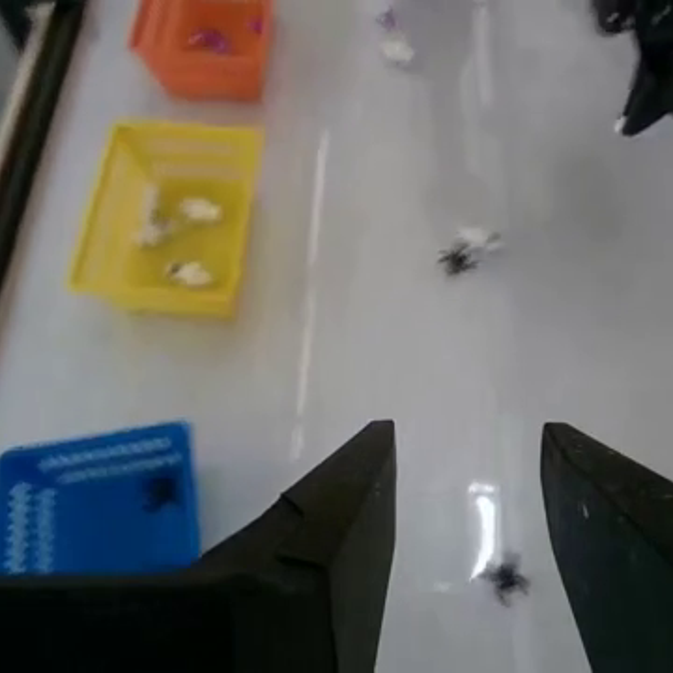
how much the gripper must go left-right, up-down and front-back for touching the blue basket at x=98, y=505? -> 0.222m left, then 0.183m down, then 0.240m forward.
